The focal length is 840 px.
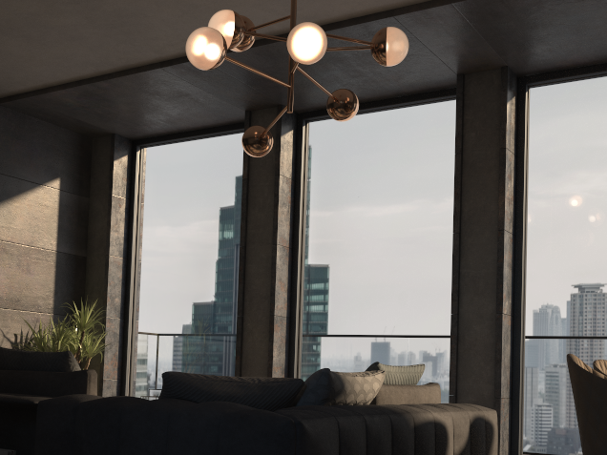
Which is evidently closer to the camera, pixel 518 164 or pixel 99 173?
pixel 518 164

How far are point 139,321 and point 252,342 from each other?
1545 millimetres

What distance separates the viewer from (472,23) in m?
5.70

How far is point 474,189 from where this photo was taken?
6399 millimetres

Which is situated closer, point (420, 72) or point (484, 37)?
point (484, 37)

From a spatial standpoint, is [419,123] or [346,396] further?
[419,123]

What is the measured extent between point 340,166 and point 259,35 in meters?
2.96

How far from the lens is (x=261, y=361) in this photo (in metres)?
7.06

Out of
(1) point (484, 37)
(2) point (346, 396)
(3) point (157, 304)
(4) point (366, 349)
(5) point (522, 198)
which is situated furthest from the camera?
(3) point (157, 304)

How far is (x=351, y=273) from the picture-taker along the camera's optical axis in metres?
7.08

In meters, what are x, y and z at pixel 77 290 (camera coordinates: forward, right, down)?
(8.13, -2.22, 0.61)

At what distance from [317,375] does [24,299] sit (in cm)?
521

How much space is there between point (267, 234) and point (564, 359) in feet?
8.54

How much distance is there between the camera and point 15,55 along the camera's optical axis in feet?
21.2

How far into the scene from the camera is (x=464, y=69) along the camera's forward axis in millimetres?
6494

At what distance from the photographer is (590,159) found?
6.29m

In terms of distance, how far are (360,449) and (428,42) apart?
3878 mm

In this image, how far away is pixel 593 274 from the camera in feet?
20.1

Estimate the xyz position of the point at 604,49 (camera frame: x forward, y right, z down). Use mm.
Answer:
(6097, 2040, -1196)

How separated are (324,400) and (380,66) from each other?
12.8ft

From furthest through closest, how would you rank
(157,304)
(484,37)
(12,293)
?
(157,304), (12,293), (484,37)

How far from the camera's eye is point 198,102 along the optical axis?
734cm

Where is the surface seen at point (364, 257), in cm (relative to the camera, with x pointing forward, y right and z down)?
(705, 50, 25)
